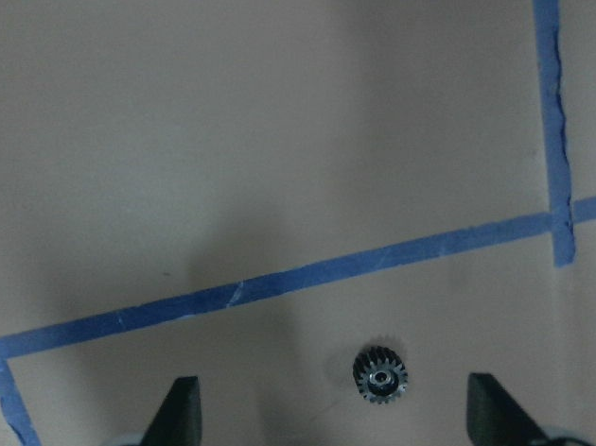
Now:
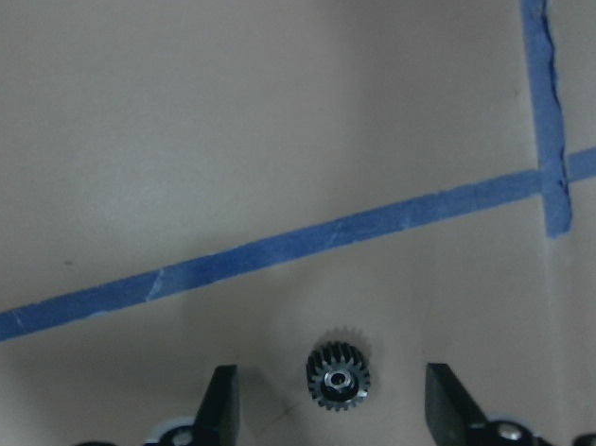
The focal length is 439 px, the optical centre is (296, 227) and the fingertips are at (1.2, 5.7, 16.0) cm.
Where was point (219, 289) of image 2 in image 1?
[287, 300]
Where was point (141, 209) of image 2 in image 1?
[226, 231]
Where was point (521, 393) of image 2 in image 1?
[530, 396]
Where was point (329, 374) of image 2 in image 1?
[373, 373]
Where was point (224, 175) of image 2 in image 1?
[295, 205]
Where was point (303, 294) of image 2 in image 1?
[354, 306]
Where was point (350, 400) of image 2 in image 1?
[391, 394]
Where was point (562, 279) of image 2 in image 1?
[566, 301]
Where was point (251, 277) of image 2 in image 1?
[313, 290]
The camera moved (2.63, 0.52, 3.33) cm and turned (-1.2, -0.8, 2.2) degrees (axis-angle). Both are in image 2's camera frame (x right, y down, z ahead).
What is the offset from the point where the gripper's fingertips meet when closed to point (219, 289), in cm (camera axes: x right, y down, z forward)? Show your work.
In image 1: (287, 300)
Lens distortion: small
With the camera's turn undone = (287, 300) rotated by (1.2, 0.8, -2.2) degrees = (296, 291)
Disparity in x = 296 − 219 = 77 px
Pixels from centre = 296 − 296 = 0 px
Depth = (focal length × move right − pixels from centre × move ahead) / disparity = (439 × 2.63 − 0 × 3.33) / 77 = (1154.57 − 0) / 77 = 1154.57 / 77 = 15.0 cm
Right of the camera = (x − centre x) × depth / focal length = (219 − 296) × 15.0 / 439 = -2.6 cm
Down from the camera = (y − centre y) × depth / focal length = (289 − 227) × 15.0 / 439 = 2.1 cm
From the fingertips = (right, down, depth) − fingertips = (-2.6, 2.1, 15.0) − (1.2, 5.7, 16.0) = (-3.8, -3.6, -1.0) cm
Between the fingers? no
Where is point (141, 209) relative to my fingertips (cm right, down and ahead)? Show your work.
In image 1: (226, 231)
Lens distortion: small
With the camera's turn undone = (226, 231) rotated by (1.2, 0.8, -2.2) degrees = (232, 224)
Disparity in x = 232 − 141 = 91 px
Pixels from centre = 232 − 296 = -64 px
Depth = (focal length × move right − pixels from centre × move ahead) / disparity = (439 × 2.63 − (-64) × 3.33) / 91 = (1154.57 − (-213.12)) / 91 = 1367.69 / 91 = 15.0 cm
Right of the camera = (x − centre x) × depth / focal length = (141 − 296) × 15.0 / 439 = -5.3 cm
Down from the camera = (y − centre y) × depth / focal length = (209 − 227) × 15.0 / 439 = -0.6 cm
From the fingertips = (right, down, depth) − fingertips = (-5.3, -0.6, 15.0) − (1.2, 5.7, 16.0) = (-6.5, -6.3, -1.0) cm
Between the fingers? no
